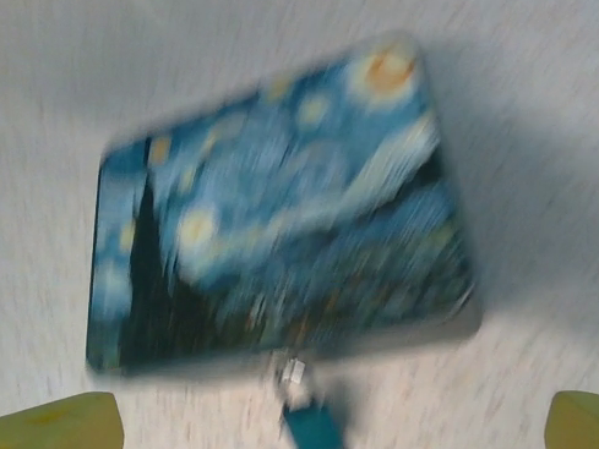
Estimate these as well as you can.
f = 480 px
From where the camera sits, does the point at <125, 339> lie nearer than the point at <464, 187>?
Yes
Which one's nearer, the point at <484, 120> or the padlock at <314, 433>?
The padlock at <314, 433>
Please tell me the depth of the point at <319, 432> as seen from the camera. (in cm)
21.8 cm
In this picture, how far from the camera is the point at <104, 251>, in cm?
23.9 cm
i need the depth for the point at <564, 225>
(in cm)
23.0 cm
